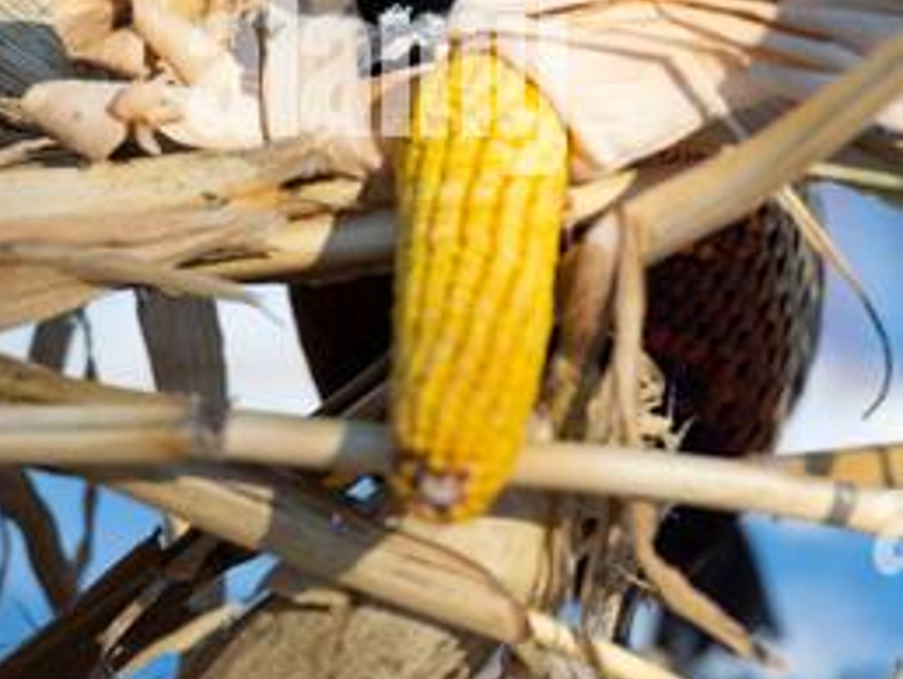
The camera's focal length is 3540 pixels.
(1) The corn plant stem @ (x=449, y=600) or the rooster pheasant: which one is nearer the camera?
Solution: the corn plant stem
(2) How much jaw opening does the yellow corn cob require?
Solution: 5.0 cm
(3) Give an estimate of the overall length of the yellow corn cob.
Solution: 15.1 cm
